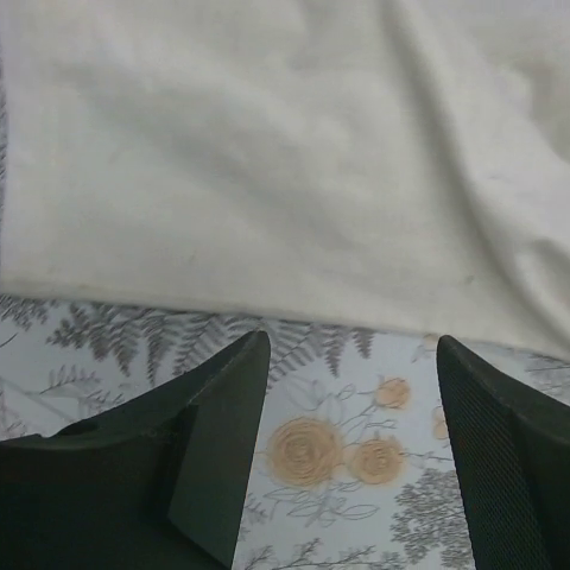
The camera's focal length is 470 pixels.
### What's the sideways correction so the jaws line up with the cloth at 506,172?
Right by 2.7 inches

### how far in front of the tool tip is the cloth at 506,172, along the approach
3.4 inches

